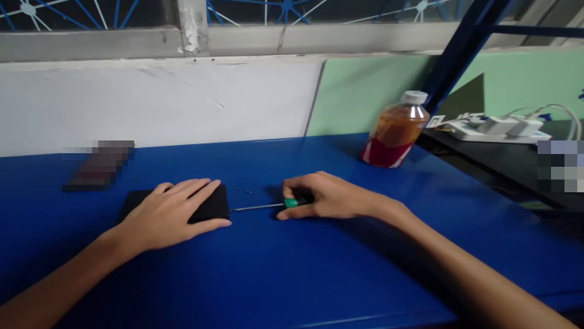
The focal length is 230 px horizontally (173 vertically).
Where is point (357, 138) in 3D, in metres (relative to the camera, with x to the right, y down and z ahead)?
(0.150, -0.088, 0.618)

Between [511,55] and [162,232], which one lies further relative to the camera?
[511,55]

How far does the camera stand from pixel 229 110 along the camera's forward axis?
17.82 inches

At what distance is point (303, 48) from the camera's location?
1.569ft

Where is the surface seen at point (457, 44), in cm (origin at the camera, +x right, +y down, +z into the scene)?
(28.8, -28.5, 46.4)

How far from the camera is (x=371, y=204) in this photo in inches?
12.46

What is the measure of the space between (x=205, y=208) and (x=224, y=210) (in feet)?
0.095

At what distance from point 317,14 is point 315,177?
45.4 cm

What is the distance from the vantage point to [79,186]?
1.123 feet

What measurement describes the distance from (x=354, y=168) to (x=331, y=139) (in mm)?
96

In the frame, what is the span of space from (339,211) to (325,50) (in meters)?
0.436

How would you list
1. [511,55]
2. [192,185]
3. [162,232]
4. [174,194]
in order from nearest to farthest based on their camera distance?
[162,232] → [174,194] → [192,185] → [511,55]

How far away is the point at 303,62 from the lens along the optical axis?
0.428 m

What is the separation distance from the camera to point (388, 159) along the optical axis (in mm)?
485

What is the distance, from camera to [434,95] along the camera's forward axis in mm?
564

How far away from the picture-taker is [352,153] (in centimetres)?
56.6

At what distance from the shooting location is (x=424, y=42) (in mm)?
564

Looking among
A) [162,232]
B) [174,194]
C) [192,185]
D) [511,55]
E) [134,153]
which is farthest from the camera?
[511,55]

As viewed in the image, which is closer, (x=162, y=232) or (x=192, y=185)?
(x=162, y=232)

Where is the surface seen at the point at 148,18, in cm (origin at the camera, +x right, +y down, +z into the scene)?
(-25.3, -34.7, 31.2)

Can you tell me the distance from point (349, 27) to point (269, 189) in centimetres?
49.0

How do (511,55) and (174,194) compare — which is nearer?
(174,194)

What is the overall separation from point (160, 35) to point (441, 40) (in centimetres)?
62.0
